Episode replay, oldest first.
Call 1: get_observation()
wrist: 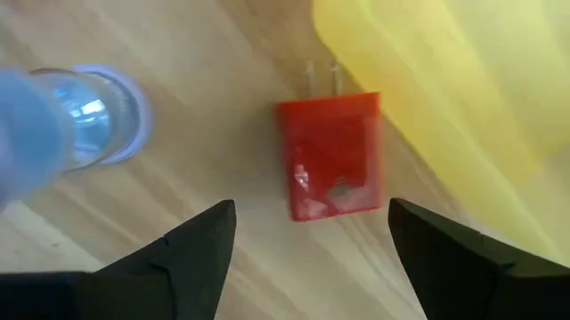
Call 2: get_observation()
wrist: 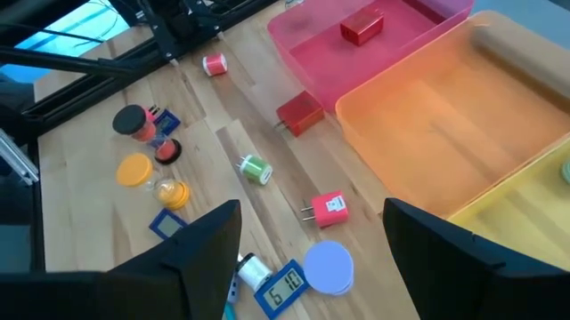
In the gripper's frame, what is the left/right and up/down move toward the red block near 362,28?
0.106 m to the right, then 0.093 m up
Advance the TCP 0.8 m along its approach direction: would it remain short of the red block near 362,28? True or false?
false
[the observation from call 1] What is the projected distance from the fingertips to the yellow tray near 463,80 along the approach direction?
0.074 m
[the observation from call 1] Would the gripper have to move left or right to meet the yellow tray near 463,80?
right
